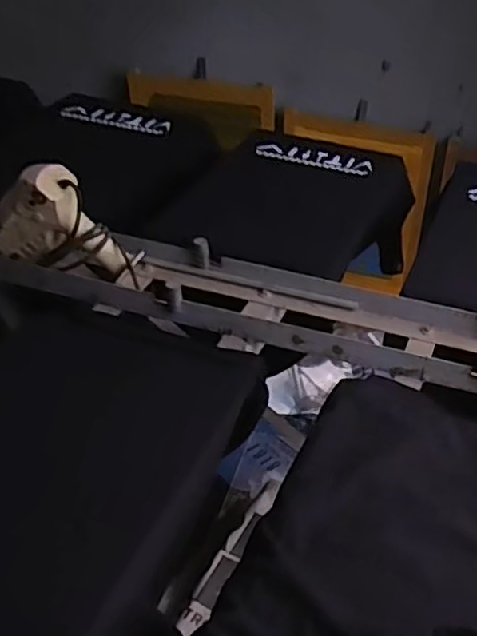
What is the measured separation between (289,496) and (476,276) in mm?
726

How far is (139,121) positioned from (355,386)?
1.281 meters

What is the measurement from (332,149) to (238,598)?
1.381 meters

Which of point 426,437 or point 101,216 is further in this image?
point 101,216

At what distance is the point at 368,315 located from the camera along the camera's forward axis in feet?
3.830

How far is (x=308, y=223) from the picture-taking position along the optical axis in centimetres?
185.8

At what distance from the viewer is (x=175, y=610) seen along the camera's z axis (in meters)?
1.252

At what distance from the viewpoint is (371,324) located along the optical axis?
1163mm

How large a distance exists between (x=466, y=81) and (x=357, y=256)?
0.954 m

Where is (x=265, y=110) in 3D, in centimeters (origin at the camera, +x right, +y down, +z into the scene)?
(14.4, -76.6, 269.1)

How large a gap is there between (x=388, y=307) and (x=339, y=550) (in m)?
0.573

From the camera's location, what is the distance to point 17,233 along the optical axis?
1.293m

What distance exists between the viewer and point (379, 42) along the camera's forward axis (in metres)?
2.418

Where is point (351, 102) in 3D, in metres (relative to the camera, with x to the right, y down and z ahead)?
(0.453, -0.774, 2.530)

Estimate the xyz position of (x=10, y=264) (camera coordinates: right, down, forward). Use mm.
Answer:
(-443, -82, 1442)

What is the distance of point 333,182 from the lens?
1.837 meters

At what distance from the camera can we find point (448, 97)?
2353 millimetres

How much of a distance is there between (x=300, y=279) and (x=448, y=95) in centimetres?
145.7

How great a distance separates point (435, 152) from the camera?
2.415 metres
